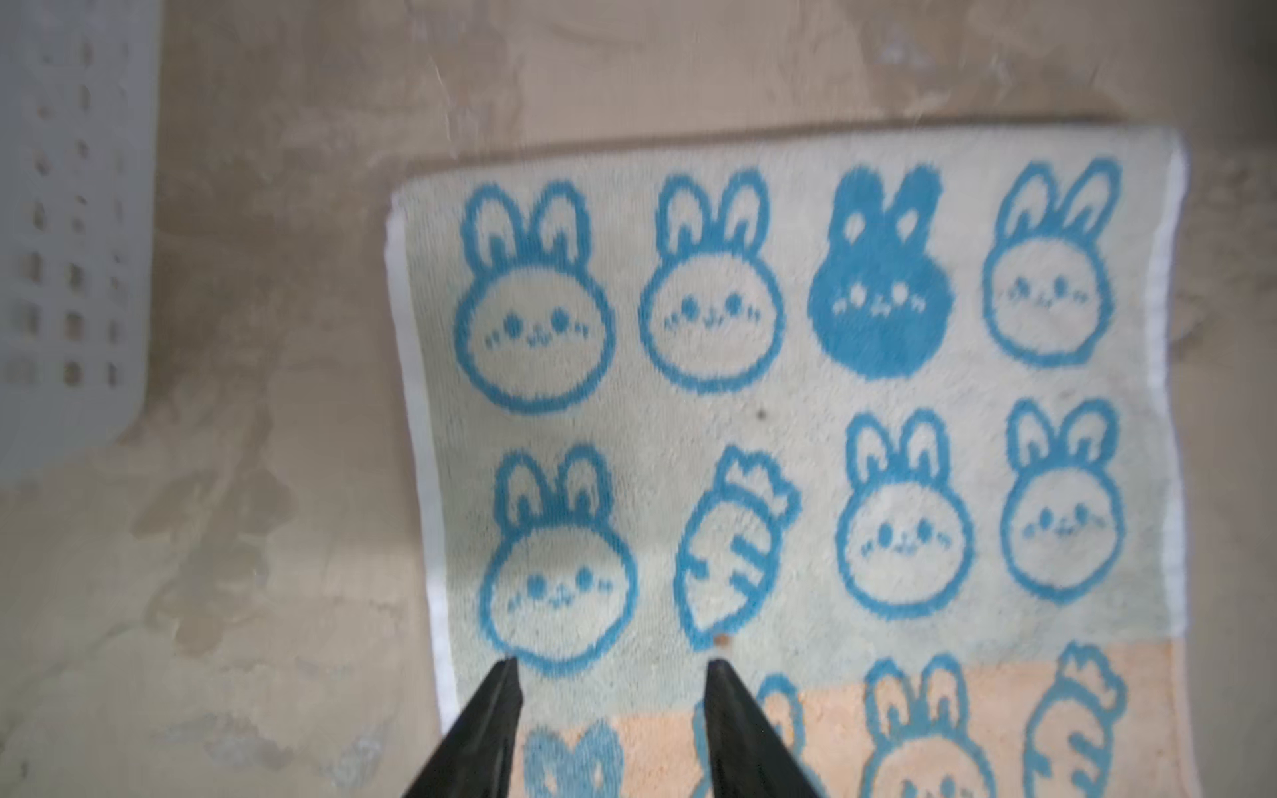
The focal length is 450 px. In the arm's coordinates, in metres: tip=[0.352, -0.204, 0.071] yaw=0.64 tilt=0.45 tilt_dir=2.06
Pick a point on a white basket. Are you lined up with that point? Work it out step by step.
White basket: at (90, 306)
Where the gripper would land: (597, 542)
Gap right in the image ≈ -0.129 m
Gap up in the image ≈ 0.070 m
Image right, in the arm's axes = (cos(yaw), sin(yaw)) = (cos(0.64), sin(0.64)) = (0.802, 0.597)
Image up, in the arm's axes = (-sin(yaw), cos(yaw)) = (-0.597, 0.802)
Move = gap right × image right + gap up × image up = -0.129 × (0.802, 0.597) + 0.070 × (-0.597, 0.802) = (-0.145, -0.021) m
Goal = tip + move = (0.352, -0.204) + (-0.145, -0.021) = (0.207, -0.225) m
Length of the move = √((-0.145)² + (-0.021)²) = 0.147 m
Lined up (within 0.02 m)? 0.147 ≥ 0.02, so no
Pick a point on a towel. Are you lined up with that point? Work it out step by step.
Towel: at (787, 378)
Where the gripper would land: (597, 542)
Gap right in the image ≈ 0.067 m
Gap up in the image ≈ 0.051 m
Image right, in the arm's axes = (cos(yaw), sin(yaw)) = (cos(0.64), sin(0.64)) = (0.802, 0.597)
Image up, in the arm's axes = (-sin(yaw), cos(yaw)) = (-0.597, 0.802)
Move = gap right × image right + gap up × image up = 0.067 × (0.802, 0.597) + 0.051 × (-0.597, 0.802) = (0.023, 0.081) m
Goal = tip + move = (0.352, -0.204) + (0.023, 0.081) = (0.375, -0.123) m
Length of the move = √(0.023² + 0.081²) = 0.084 m
Lined up (within 0.02 m)? 0.084 ≥ 0.02, so no
